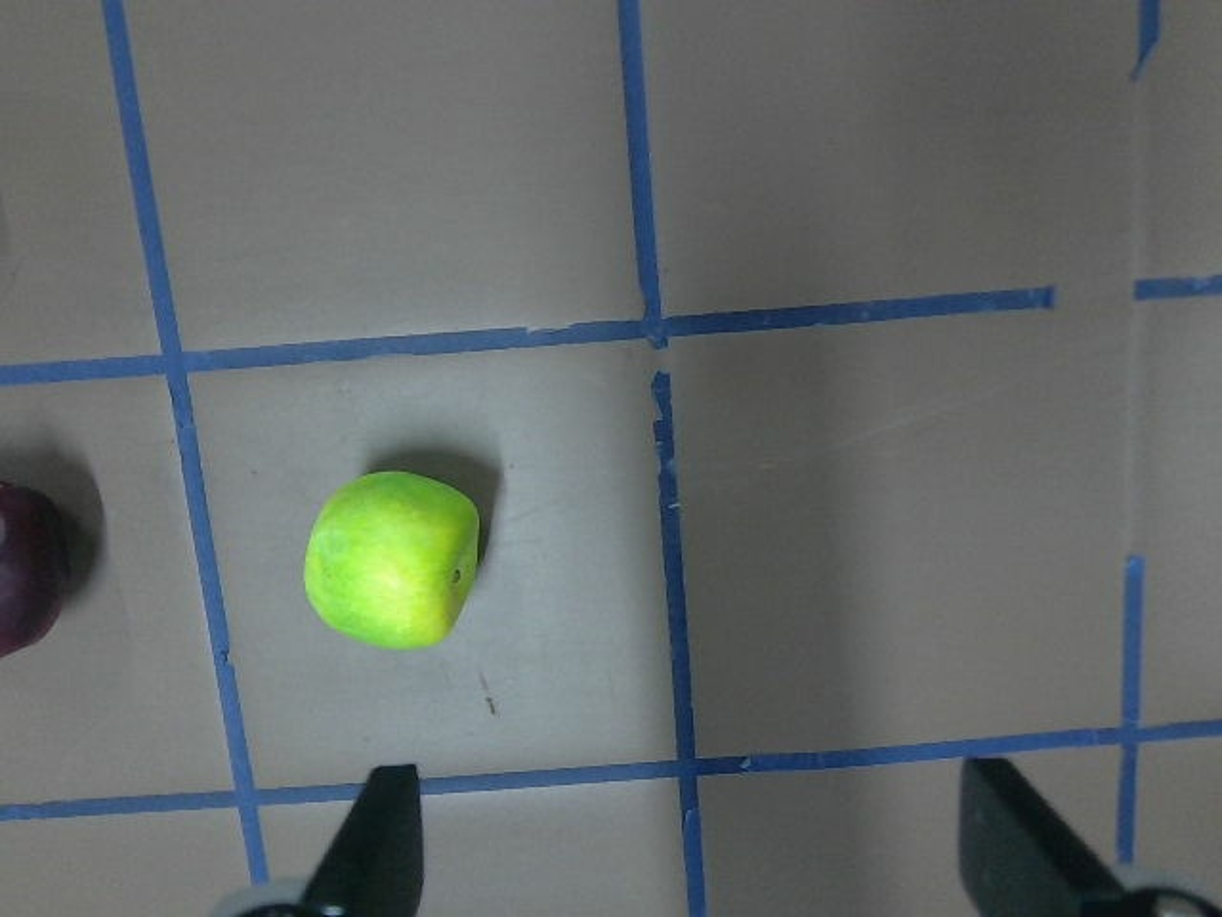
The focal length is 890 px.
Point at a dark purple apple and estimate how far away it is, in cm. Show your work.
Position in the image: (31, 526)
Edges: (34, 491), (34, 642)
Apparent span = 642 − 491 = 151 px
Actual span ≈ 7.2 cm
Distance = focal length × actual span / apparent span = 890 × 7.2 / 151 = 42.4 cm
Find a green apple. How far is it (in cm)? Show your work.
Position in the image: (396, 533)
Edges: (364, 641), (419, 476)
Apparent span = √((419 − 364)² + (641 − 476)²) = 174 px
Actual span ≈ 7.7 cm
Distance = focal length × actual span / apparent span = 890 × 7.7 / 174 = 39.4 cm
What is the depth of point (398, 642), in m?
0.397
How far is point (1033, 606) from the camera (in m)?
0.465
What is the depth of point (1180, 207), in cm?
42.6
